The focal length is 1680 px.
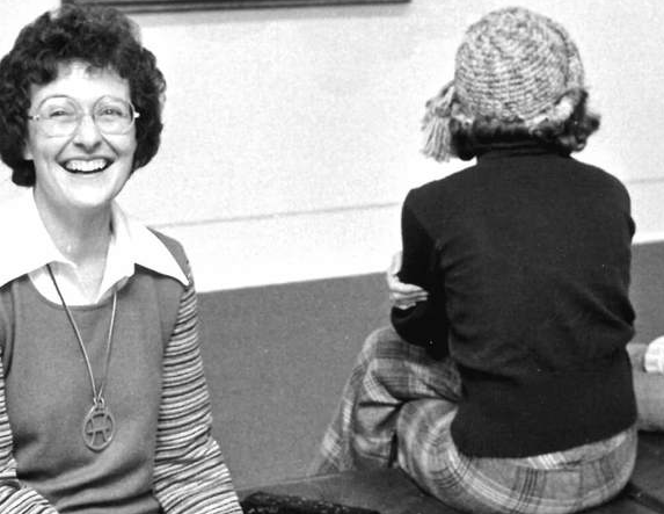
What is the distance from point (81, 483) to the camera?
12.0 feet

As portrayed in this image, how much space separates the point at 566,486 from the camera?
4.40 meters

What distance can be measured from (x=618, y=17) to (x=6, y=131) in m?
6.94

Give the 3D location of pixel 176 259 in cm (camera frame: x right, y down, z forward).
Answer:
(-35, 1, 381)

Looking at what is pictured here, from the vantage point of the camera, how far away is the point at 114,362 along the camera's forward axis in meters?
3.64

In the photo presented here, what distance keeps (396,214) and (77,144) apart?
6.20 m

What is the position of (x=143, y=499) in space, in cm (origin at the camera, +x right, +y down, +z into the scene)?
(-43, 54, 380)

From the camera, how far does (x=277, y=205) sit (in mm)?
9322

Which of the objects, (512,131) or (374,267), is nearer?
(512,131)

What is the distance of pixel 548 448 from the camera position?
4.38 m

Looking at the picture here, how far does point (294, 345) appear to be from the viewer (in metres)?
8.18

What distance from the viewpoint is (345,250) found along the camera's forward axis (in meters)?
9.61

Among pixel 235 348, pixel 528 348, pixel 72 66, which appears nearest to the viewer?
pixel 72 66

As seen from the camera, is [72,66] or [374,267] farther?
[374,267]

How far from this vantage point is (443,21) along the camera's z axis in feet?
31.3

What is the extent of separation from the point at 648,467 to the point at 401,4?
503 centimetres

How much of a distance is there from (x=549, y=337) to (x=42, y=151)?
1.45m

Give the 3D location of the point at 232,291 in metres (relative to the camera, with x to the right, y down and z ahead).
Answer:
(-0.54, 0.19, 9.18)

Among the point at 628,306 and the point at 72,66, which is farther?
the point at 628,306

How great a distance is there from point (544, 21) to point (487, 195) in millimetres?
520

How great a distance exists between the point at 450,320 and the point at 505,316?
208 mm

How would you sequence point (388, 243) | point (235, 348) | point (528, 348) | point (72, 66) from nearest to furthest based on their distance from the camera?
point (72, 66)
point (528, 348)
point (235, 348)
point (388, 243)

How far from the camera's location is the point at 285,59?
915cm
